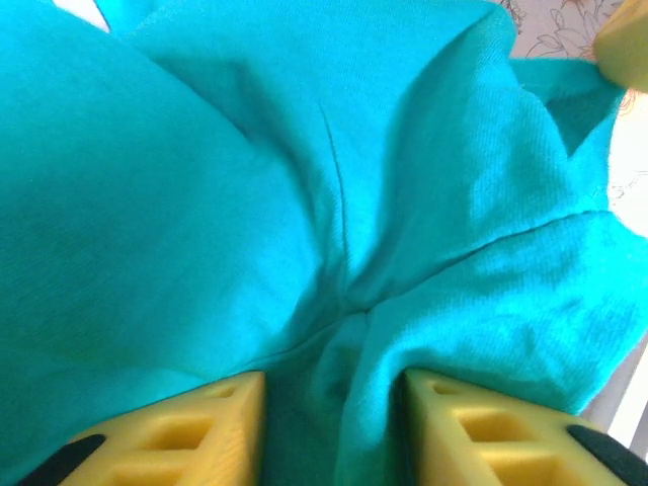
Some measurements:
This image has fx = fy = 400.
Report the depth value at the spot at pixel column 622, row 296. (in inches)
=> 3.0 in
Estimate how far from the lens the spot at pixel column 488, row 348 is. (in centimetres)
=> 7.6 cm
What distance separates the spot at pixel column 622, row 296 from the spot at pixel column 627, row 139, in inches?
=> 5.4 in
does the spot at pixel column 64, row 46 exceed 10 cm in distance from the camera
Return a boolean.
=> false
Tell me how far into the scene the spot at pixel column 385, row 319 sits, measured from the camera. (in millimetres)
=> 83 mm
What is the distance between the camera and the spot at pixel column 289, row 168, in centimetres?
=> 9.2 cm
